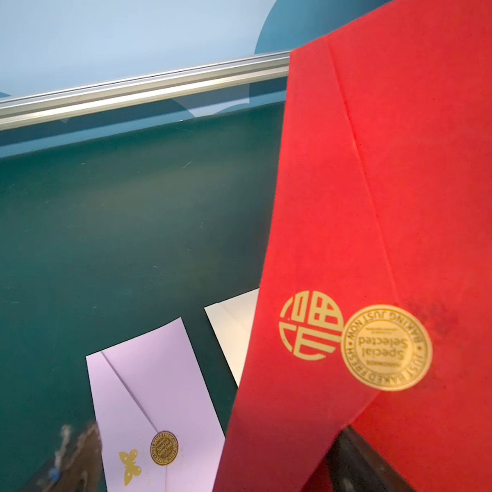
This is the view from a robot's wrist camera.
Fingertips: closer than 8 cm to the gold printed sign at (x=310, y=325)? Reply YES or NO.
YES.
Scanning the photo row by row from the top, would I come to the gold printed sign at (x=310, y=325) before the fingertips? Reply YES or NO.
YES.
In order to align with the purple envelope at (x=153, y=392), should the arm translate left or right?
Left.
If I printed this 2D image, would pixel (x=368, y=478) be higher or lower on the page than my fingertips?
Lower.
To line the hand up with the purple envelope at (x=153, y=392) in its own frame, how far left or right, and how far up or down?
Left 5.9 cm, down 14.0 cm.
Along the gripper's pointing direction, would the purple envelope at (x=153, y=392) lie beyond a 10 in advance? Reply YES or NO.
NO.
